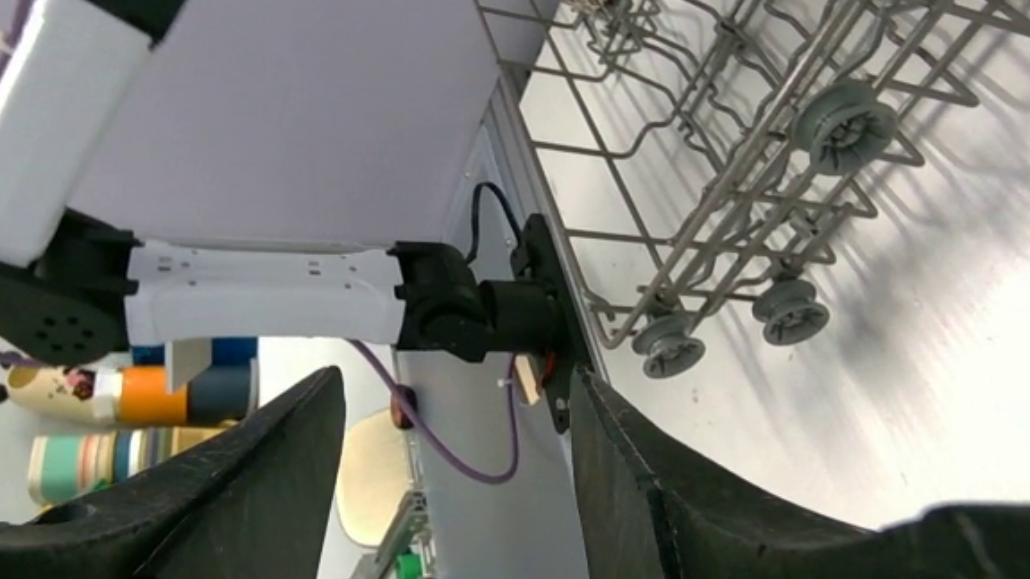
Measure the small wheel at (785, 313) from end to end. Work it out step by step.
True size ~ 2.3 cm
Edge pixels: (766, 324), (815, 299)
Size in the image = sqrt((815 - 766)**2 + (324 - 299)**2) = 55 px
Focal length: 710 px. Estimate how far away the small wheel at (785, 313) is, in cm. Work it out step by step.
Distance = focal length * true size / size in the image = 710 * 2.3 / 55 = 29.7 cm
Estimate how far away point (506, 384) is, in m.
0.71
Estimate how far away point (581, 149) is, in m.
0.48
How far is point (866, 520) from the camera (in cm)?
32.0
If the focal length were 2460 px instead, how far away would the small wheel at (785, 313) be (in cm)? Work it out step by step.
Distance = focal length * true size / size in the image = 2460 * 2.3 / 55 = 102.9 cm
